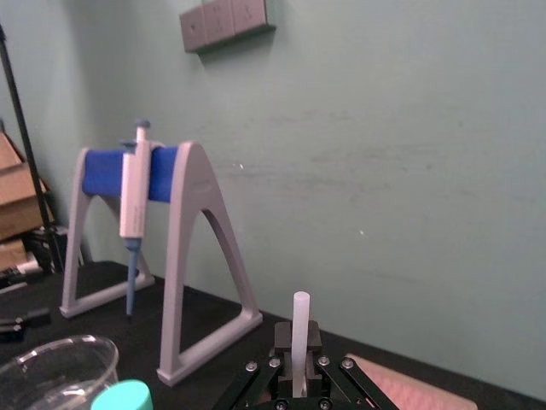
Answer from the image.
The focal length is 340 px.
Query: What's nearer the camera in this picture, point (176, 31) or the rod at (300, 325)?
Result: The closer one is the rod at (300, 325).
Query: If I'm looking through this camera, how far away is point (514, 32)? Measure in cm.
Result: The depth is 47.2 cm.
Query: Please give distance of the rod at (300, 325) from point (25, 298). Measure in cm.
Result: About 71.4 cm apart.
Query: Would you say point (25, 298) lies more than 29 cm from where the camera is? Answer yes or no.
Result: yes
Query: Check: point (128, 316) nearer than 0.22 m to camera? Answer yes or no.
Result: no
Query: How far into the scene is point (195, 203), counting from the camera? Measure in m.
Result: I'd say 0.393 m.
